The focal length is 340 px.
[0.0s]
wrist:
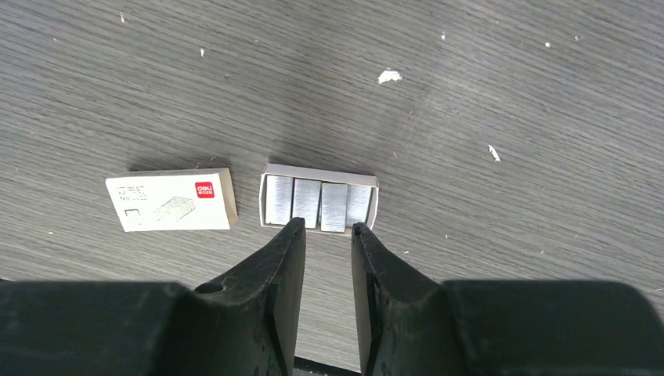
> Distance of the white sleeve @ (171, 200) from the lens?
16.2 centimetres.
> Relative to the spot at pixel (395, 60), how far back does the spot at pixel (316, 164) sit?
2.3 centimetres.
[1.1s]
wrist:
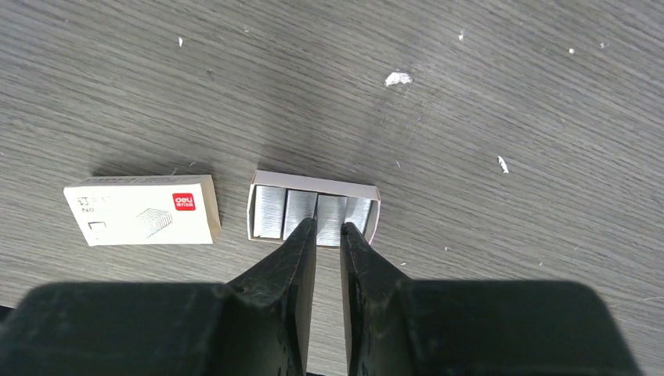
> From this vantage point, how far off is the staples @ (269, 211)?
15.0 centimetres.
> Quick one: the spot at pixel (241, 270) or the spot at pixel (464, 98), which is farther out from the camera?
The spot at pixel (241, 270).
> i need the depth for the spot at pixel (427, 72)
13.3 centimetres.
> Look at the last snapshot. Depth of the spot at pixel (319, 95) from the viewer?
13.5 centimetres.
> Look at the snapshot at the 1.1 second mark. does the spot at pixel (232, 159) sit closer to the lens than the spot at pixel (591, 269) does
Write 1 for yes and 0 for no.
1
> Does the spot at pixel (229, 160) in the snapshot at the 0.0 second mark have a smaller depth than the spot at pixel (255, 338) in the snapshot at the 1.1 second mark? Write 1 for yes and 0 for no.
0
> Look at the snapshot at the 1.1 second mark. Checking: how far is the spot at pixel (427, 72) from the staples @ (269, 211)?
8.8 centimetres.
